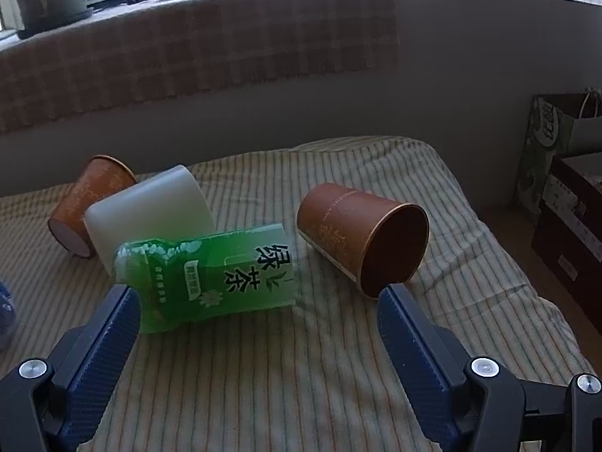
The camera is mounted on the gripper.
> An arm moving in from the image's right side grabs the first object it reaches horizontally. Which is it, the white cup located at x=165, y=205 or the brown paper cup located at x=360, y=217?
The brown paper cup.
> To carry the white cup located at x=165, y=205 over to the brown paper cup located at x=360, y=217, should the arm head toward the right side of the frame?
Yes.
